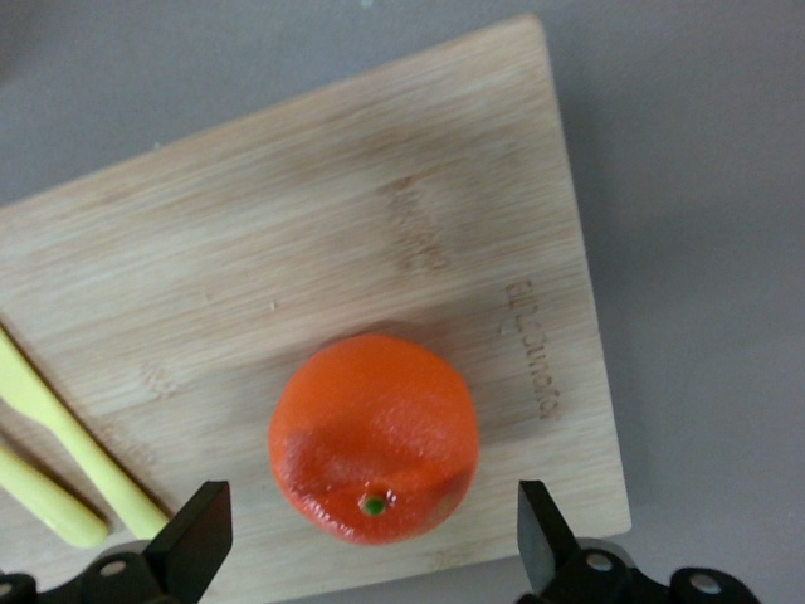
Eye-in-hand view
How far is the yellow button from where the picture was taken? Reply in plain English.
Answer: I'd need a view that shows the yellow button, and this one doesn't.
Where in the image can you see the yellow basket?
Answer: I can't answer that: there isn't a yellow basket in the photo.
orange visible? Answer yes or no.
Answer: Yes
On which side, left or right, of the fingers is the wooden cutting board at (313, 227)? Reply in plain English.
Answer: I'm going with left.
